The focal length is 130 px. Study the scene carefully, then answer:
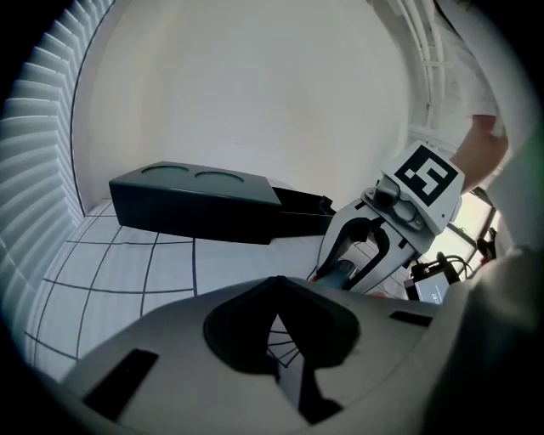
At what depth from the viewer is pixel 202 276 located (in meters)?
0.116

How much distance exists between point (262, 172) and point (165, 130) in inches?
16.15

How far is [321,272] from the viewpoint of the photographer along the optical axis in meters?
0.144

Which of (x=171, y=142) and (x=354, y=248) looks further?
(x=171, y=142)

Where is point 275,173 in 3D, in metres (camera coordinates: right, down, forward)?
(0.011, -0.200, 0.595)

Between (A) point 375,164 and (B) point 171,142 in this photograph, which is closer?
(B) point 171,142

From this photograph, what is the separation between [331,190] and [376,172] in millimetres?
786

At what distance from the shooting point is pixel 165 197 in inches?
4.85

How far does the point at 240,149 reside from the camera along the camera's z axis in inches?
18.18

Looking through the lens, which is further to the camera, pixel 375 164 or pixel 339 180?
pixel 375 164

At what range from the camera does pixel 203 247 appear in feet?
0.492

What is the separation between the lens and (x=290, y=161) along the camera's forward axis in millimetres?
596

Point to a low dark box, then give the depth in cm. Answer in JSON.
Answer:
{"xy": [196, 204], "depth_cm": 13.7}

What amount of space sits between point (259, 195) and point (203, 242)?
9.8 centimetres

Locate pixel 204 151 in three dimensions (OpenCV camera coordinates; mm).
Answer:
(-251, -232, 404)

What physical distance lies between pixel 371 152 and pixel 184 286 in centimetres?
139.8

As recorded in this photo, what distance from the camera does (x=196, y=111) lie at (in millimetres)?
320

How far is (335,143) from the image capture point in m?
0.669
